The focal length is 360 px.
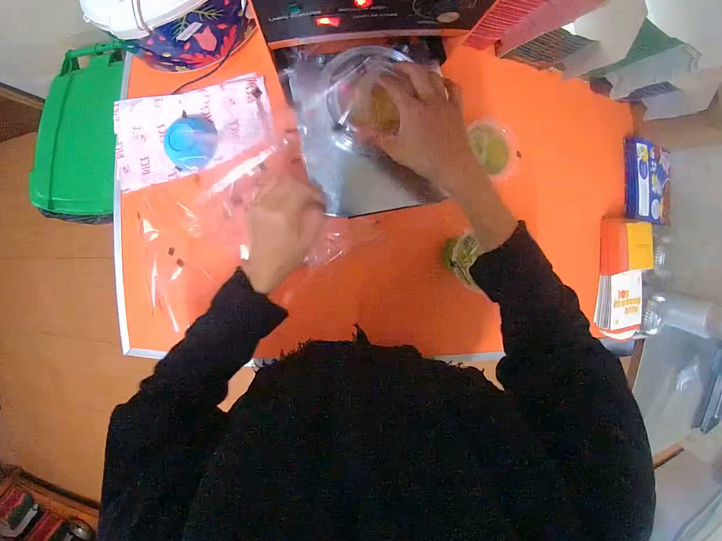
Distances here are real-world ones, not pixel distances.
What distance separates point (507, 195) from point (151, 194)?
2.045 feet

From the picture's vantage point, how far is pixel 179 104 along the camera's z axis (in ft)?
1.569

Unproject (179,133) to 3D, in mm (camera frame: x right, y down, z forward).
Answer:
(-291, -222, 490)

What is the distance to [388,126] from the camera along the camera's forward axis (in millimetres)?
328

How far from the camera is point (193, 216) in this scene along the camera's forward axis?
516 mm

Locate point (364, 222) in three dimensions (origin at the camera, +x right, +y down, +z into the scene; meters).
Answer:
(0.005, -0.076, 0.559)

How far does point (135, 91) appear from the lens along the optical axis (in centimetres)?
47.2

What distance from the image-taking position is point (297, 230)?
34.7 cm

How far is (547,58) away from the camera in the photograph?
492mm

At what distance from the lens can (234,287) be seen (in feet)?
1.255

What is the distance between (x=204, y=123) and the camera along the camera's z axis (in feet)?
1.630

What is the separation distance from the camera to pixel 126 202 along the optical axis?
491mm

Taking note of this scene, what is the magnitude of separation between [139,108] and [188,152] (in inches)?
5.03

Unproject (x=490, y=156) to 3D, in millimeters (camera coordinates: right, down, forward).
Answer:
(189, -160, 468)

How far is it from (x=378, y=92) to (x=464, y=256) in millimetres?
251
